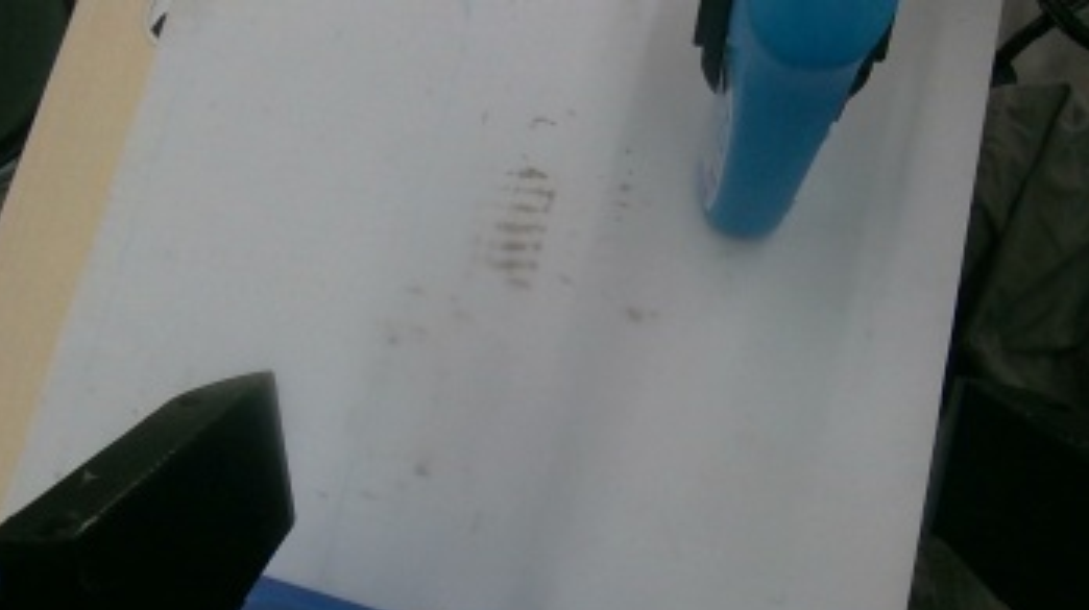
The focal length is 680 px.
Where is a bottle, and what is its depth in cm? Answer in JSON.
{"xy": [799, 45], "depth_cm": 22.1}
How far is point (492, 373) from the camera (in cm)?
37.9
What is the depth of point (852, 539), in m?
0.343
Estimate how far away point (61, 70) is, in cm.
47.4
